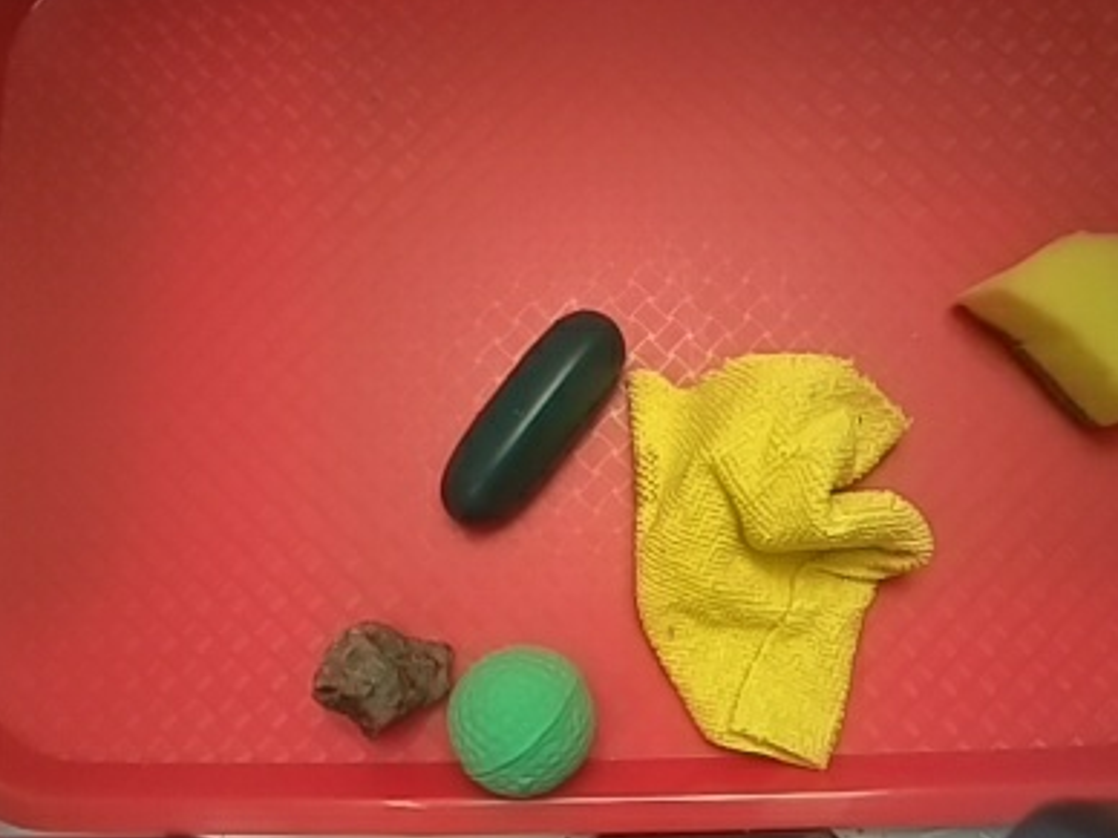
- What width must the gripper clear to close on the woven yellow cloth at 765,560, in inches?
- 3.2 inches
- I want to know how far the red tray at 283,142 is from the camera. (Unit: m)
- 0.296 metres
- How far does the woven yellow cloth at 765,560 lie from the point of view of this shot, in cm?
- 26.8 centimetres
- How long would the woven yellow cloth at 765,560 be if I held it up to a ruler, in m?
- 0.114 metres
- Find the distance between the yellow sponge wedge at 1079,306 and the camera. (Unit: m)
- 0.257 metres
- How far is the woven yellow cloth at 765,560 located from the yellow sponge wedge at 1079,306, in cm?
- 11.1 centimetres
